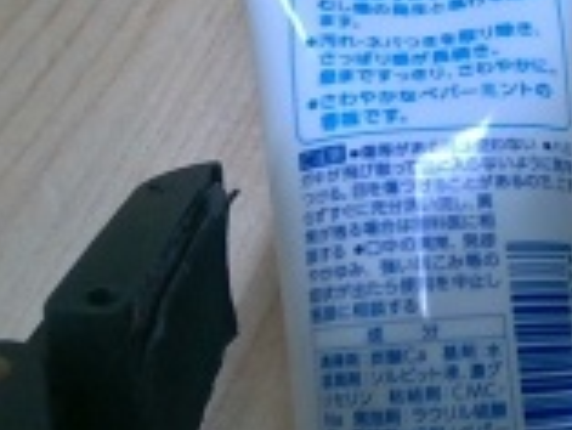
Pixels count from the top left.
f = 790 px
Euclidean distance the white toothpaste tube at (413, 67) to point (74, 38) (meters): 0.06
viewer distance to the white toothpaste tube at (413, 67) (meters): 0.11
point (322, 282) depth (meters): 0.11
which farther point (562, 140) vs point (89, 289): point (562, 140)
range to point (122, 315) (meters): 0.07
point (537, 81) depth value (meters): 0.11
spatial distance point (322, 282) to point (537, 81) (meters): 0.04
